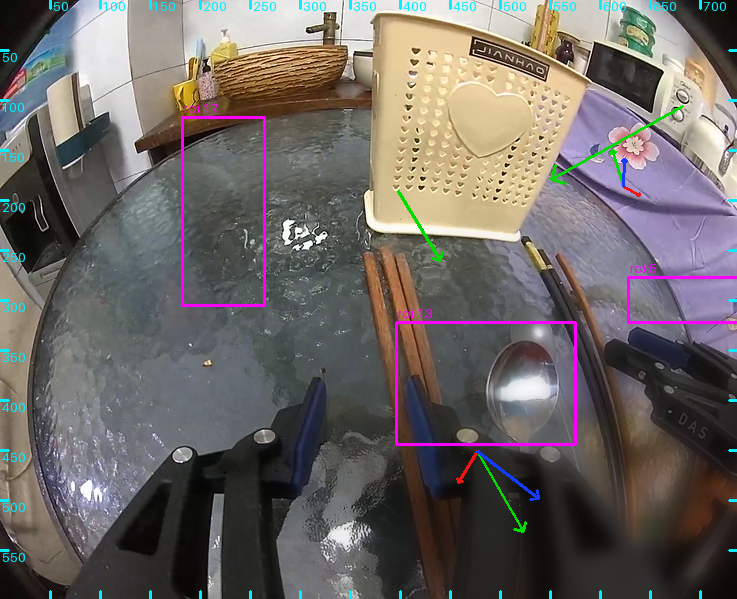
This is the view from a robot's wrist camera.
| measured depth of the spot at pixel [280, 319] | 0.156 meters |
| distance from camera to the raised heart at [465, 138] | 0.142 meters |
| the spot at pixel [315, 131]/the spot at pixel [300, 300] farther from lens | The spot at pixel [315, 131] |
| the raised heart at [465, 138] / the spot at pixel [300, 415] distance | 0.172 meters |
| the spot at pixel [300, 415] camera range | 0.088 meters |
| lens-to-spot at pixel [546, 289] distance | 0.185 meters |
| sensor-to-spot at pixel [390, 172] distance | 0.166 meters |
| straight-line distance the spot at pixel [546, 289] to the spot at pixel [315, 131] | 0.374 meters |
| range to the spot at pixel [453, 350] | 0.150 meters |
